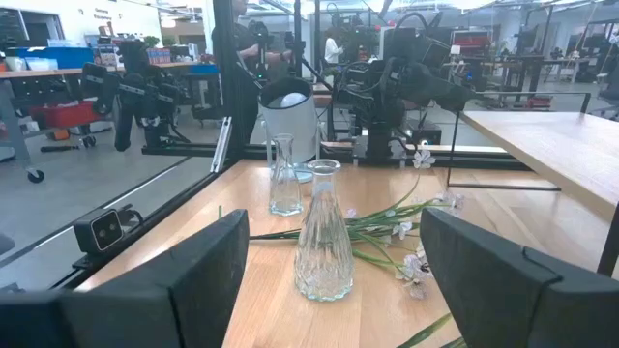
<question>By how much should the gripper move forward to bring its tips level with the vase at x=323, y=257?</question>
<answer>roughly 6.8 inches</answer>
